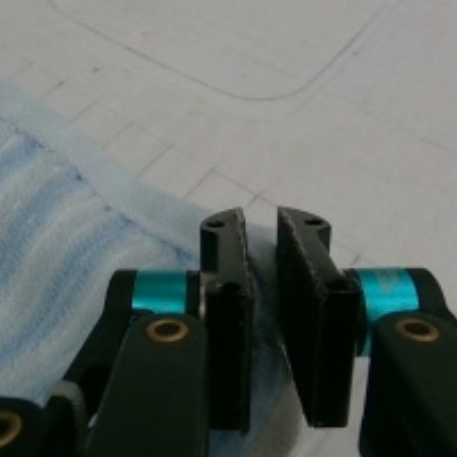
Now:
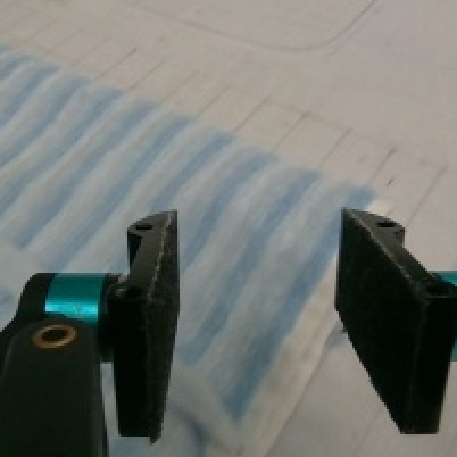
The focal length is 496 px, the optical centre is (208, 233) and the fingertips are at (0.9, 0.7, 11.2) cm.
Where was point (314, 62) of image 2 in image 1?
[276, 120]
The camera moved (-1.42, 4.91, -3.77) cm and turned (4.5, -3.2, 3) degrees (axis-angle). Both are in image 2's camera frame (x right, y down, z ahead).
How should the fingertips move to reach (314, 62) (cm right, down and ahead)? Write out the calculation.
In image 1: (276, 120)
Lens distortion: small
Without the rotation = (276, 120) rotated by (-4.5, 3.2, -3) degrees = (298, 155)
Shift in y = 155 - 62 = 93 px
Pixels from centre = 155 - 233 = -78 px
Depth = (focal length * move down - pixels from centre * move ahead) / shift = (496 * 4.91 - (-78) * (-3.77)) / 93 = (2435.36 - 294.06) / 93 = 2141.3 / 93 = 23.0 cm
Right of the camera = (x - centre x) * depth / focal length = (314 - 208) * 23.0 / 496 = 4.9 cm
Down from the camera = (y - centre y) * depth / focal length = (62 - 233) * 23.0 / 496 = -7.9 cm
From the fingertips = (right, down, depth) - fingertips = (4.9, -7.9, 23.0) - (0.9, 0.7, 11.2) = (4.0, -8.6, 11.8) cm
Would the fingertips close on that exact spot? no
